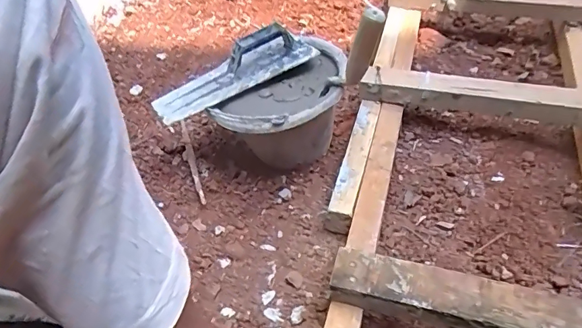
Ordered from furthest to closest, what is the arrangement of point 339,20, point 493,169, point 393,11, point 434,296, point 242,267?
1. point 339,20
2. point 393,11
3. point 493,169
4. point 242,267
5. point 434,296

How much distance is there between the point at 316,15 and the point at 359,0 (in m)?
0.132

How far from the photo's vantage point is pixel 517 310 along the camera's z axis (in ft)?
1.678

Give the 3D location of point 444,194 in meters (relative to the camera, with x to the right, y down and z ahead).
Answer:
(0.269, 0.054, 0.778)

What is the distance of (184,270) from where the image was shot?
310mm

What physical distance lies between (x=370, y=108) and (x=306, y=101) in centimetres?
17.7

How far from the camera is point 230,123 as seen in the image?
75.4 centimetres

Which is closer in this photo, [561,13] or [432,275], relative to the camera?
[432,275]

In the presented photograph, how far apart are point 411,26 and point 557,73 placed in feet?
1.211

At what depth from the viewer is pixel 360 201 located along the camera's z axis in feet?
2.312

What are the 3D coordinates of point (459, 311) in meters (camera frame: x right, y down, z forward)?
(0.194, 0.170, 0.514)

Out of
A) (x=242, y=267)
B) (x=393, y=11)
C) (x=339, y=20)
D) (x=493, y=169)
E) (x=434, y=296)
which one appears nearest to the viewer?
(x=434, y=296)

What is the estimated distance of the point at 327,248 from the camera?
72.0 cm

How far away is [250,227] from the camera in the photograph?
767 millimetres

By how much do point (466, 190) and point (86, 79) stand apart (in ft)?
2.296

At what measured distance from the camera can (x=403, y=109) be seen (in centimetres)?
88.2

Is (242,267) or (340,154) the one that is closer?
(242,267)

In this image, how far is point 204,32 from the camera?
129.8cm

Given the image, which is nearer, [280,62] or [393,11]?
[280,62]

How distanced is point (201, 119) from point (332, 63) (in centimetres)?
32.9

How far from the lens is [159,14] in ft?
4.693

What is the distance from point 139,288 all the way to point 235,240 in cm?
47.7

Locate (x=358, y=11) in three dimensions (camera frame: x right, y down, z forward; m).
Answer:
(0.201, -0.451, 1.321)
